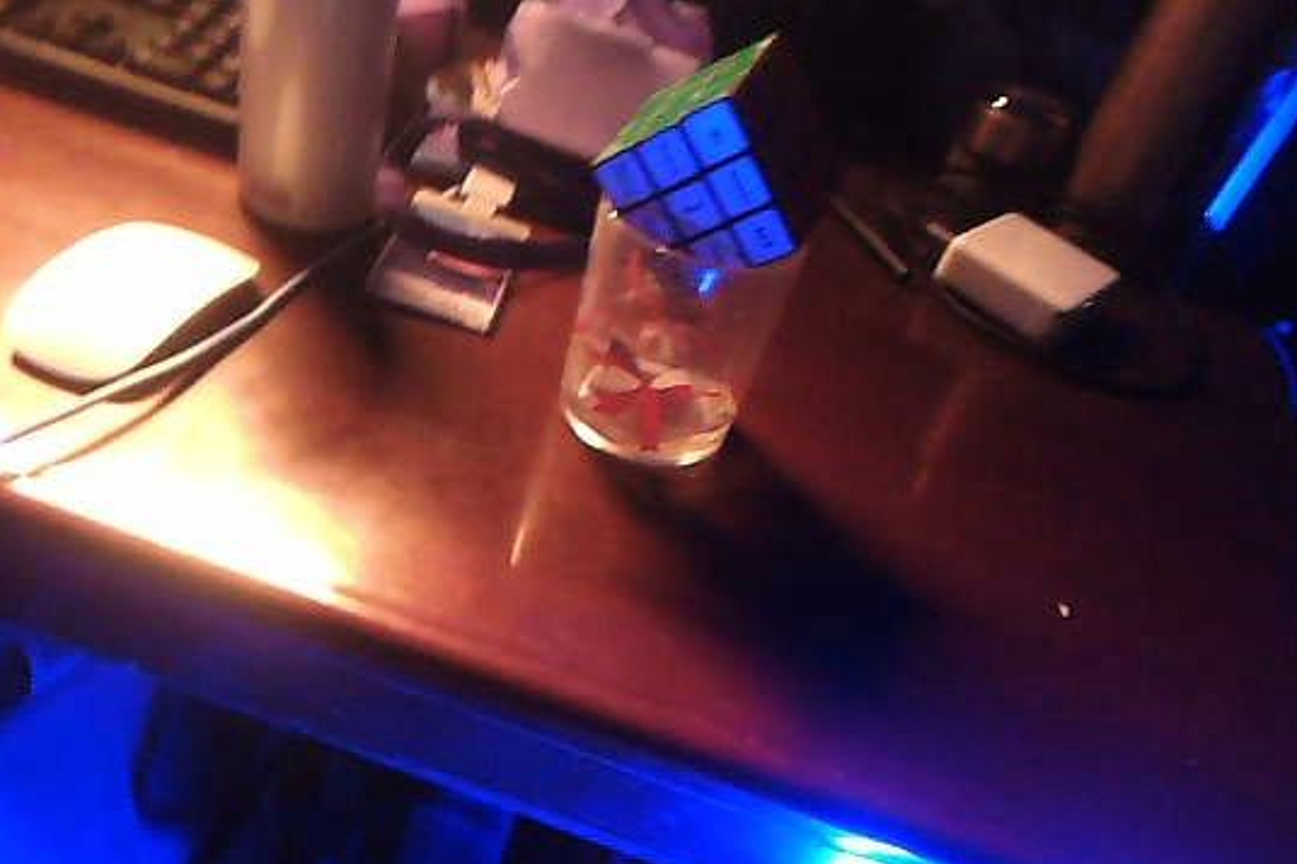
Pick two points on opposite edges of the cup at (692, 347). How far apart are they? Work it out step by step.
Physical size ≈ 7.3 cm
Edge pixels: (577, 321), (758, 363)
Size in pixels = √((758 - 577)² + (363 - 321)²) = 186 px
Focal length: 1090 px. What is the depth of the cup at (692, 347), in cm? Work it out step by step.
Distance = focal length × physical size / size in pixels = 1090 × 7.3 / 186 = 42.8 cm
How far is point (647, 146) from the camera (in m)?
0.38
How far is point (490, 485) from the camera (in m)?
0.42
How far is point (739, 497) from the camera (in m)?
0.45
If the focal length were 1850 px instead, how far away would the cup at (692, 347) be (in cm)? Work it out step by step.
Distance = focal length × physical size / size in pixels = 1850 × 7.3 / 186 = 72.6 cm
